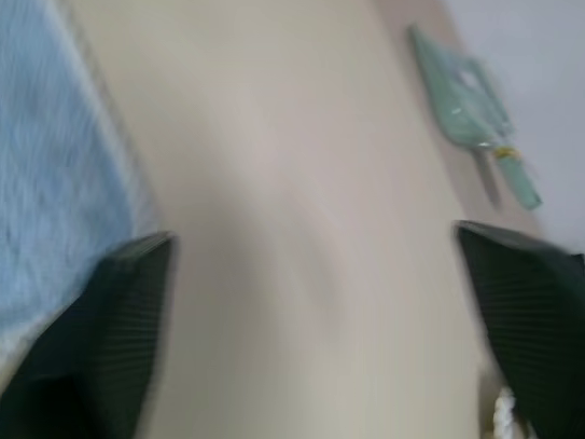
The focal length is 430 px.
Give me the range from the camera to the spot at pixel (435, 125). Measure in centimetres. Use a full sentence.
Along the camera's viewing axis, the spot at pixel (435, 125) is 42.4 cm out.
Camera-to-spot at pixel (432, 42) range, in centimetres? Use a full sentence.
In this image, the depth of the spot at pixel (432, 42) is roughly 46.9 cm.
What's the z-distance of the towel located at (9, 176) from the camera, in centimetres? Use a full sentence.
From where the picture was taken, the towel located at (9, 176) is about 12.7 cm away.
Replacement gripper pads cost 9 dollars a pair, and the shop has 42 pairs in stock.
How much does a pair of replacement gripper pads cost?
9 dollars
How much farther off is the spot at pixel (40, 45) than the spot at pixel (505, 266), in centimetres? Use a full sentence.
Along the optical axis, the spot at pixel (40, 45) is offset behind the spot at pixel (505, 266) by 6.9 cm.
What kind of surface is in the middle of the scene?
It is a plain, smooth, beige surface.
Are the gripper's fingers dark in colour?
Yes, they are dark.
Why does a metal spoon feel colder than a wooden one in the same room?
Metal conducts heat away from your hand faster than wood does.
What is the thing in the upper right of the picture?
A green item in a clear wrapper
